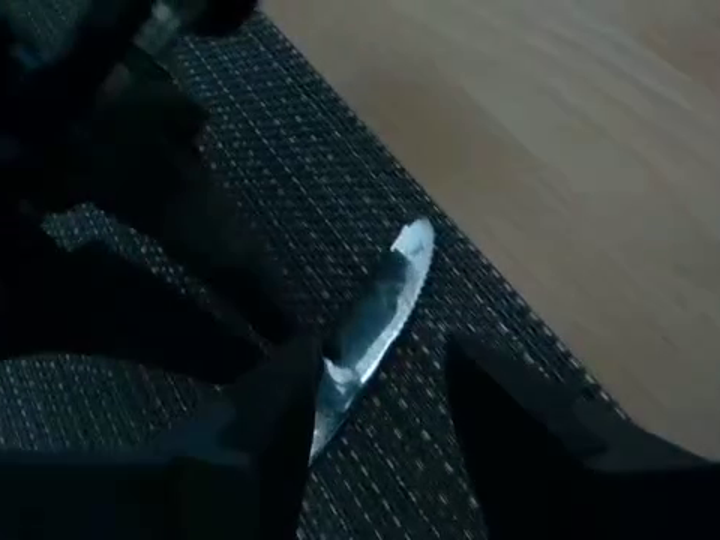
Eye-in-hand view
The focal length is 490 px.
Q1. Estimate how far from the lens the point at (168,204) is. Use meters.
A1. 0.117 meters.

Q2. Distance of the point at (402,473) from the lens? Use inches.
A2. 5.8 inches.

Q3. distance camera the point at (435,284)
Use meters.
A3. 0.159 meters.

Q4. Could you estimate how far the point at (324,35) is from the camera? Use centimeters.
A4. 20.3 centimeters.

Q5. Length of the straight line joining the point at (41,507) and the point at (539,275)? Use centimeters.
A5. 14.1 centimeters.

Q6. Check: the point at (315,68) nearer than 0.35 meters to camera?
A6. Yes.

